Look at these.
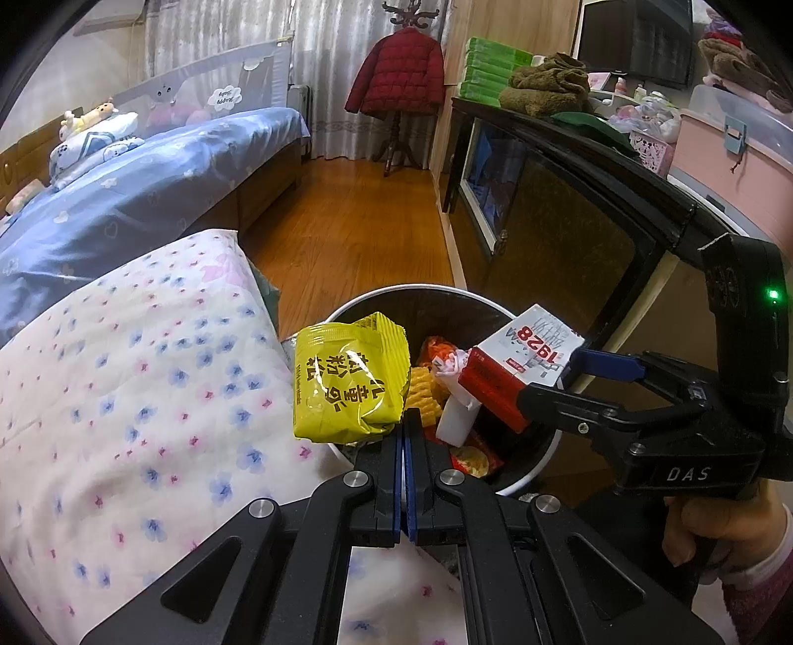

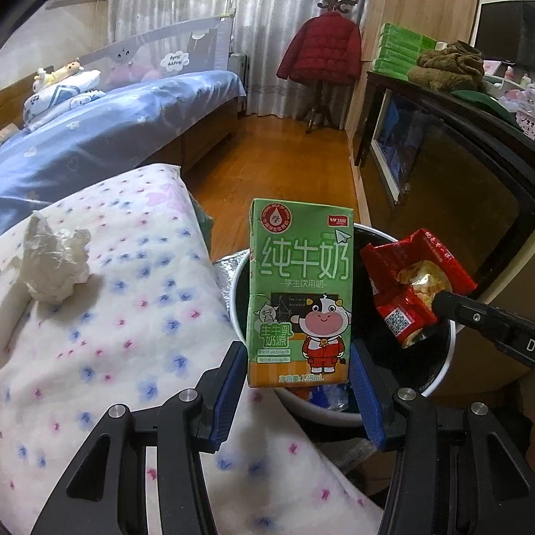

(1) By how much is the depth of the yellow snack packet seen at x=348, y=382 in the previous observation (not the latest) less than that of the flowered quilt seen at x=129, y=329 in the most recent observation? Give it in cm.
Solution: 3.5 cm
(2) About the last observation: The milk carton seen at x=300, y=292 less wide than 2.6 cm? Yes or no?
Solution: No
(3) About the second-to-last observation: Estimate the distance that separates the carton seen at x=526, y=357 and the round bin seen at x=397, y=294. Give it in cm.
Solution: 15.0 cm
